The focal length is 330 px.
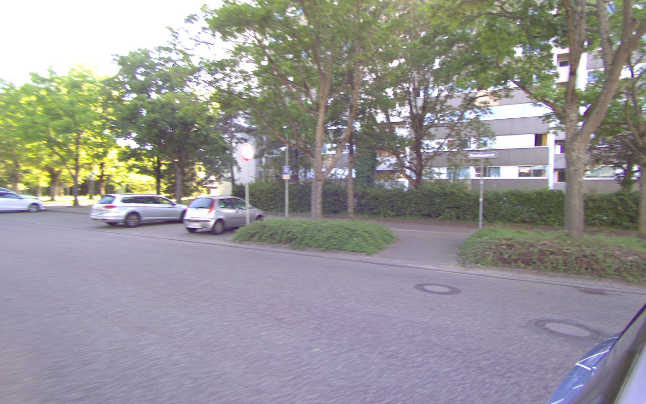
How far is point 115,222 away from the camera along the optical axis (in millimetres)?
15763

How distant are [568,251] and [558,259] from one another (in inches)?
13.3

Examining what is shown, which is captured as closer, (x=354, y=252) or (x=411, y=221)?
(x=354, y=252)

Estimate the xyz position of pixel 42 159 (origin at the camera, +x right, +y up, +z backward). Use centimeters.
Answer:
(-2913, 390, -3518)

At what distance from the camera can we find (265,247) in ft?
32.8

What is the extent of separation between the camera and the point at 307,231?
10131mm

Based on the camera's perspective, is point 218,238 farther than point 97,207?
No

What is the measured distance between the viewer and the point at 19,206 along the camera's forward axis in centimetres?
2235

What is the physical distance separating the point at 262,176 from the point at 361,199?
8.49 meters

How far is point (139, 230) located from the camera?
13.6 metres

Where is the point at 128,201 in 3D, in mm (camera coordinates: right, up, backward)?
(-8506, -129, -14951)

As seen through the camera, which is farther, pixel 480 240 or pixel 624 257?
pixel 480 240

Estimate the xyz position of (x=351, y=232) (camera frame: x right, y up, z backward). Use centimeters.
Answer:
(95, -95, -973)

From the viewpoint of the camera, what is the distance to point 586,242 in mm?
7579

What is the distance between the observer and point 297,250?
950 centimetres

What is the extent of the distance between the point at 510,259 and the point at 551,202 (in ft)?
34.4

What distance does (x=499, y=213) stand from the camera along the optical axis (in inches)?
655

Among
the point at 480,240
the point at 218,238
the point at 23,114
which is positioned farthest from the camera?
the point at 23,114

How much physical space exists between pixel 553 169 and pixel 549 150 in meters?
1.76

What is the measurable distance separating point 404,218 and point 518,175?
21.3m

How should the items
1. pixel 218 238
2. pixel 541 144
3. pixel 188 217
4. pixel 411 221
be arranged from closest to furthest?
1. pixel 218 238
2. pixel 188 217
3. pixel 411 221
4. pixel 541 144

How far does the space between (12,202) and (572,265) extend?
29624 mm

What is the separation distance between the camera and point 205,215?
12.7 m
